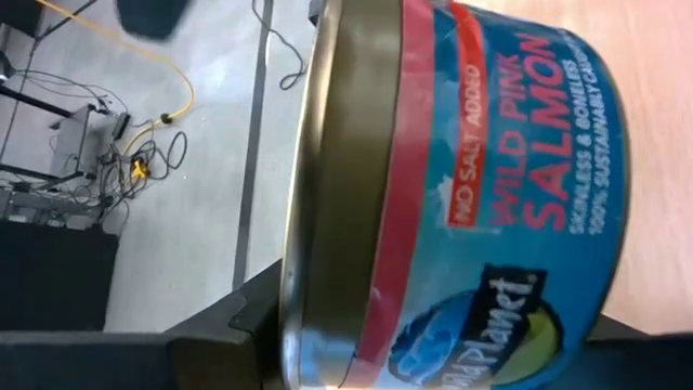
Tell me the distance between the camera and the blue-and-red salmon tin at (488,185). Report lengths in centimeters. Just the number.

5.7

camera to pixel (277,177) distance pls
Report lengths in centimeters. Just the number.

160.7

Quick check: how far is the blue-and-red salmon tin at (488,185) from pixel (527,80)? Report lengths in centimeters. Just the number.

2.2

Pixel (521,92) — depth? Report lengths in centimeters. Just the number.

6.1

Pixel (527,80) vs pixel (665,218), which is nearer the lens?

pixel (527,80)

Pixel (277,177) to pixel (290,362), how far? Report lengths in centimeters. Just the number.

158.1

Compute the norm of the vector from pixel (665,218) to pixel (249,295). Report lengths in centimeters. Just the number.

29.8

